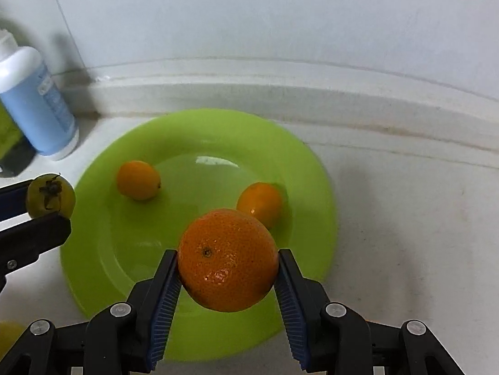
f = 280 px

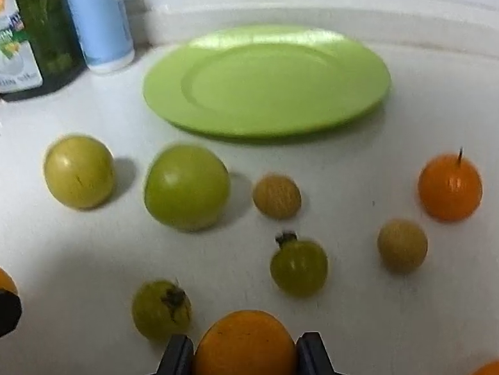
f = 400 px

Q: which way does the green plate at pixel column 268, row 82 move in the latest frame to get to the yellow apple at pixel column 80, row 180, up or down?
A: down
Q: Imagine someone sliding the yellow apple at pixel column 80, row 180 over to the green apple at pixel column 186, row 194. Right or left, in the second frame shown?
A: right
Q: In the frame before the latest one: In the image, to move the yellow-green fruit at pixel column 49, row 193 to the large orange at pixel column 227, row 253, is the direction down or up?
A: down
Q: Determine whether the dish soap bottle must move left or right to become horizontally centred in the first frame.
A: right
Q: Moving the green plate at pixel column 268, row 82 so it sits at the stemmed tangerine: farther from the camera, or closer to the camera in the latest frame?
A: closer
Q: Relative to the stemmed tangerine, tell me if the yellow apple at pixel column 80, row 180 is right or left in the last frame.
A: left
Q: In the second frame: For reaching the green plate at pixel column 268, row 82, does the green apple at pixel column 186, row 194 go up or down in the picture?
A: up
